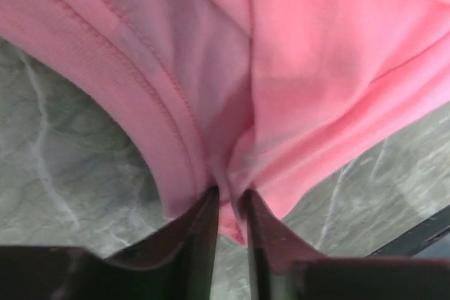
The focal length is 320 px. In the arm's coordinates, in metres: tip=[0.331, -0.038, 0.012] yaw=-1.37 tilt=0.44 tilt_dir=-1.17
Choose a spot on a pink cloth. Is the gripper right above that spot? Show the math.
Pink cloth: pixel (249, 73)
Spot straight below the gripper: (231, 196)
Gap right in the picture ≈ 0.009 m
Gap up in the picture ≈ 0.063 m
Picture right, in the arm's axes = (cos(yaw), sin(yaw)) = (cos(-1.37), sin(-1.37)) = (0.199, -0.980)
Picture up, in the arm's axes = (-sin(yaw), cos(yaw)) = (0.980, 0.199)
Move = gap right × picture right + gap up × picture up = 0.009 × (0.199, -0.980) + 0.063 × (0.980, 0.199) = (0.064, 0.004) m
Target = tip + move = (0.331, -0.038) + (0.064, 0.004) = (0.395, -0.034) m
Distance to move = √(0.064² + 0.004²) = 0.064 m
Lined up (within 0.02 m)? 0.064 ≥ 0.02, so no
